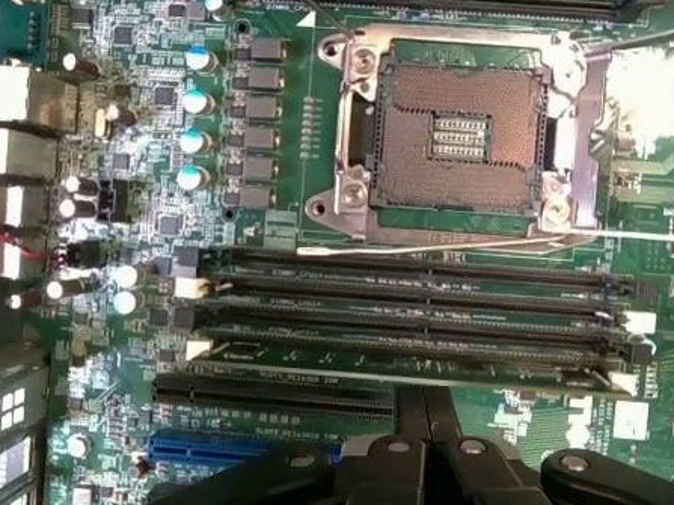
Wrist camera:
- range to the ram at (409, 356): 21 centimeters
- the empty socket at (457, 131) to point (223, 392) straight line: 12 centimeters
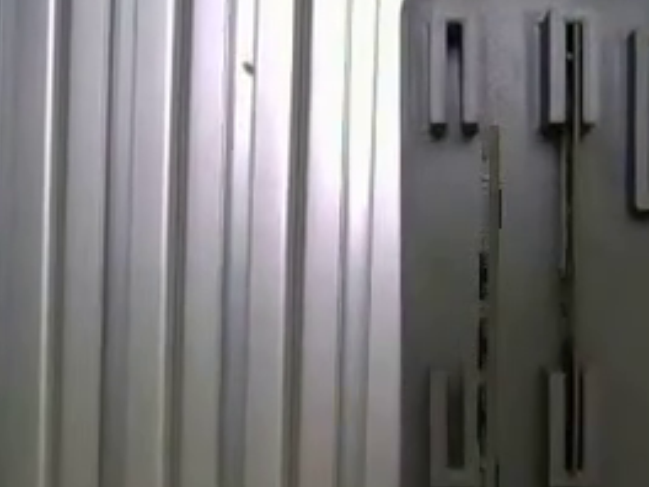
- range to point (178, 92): 33 centimeters
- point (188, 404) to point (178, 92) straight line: 10 centimeters
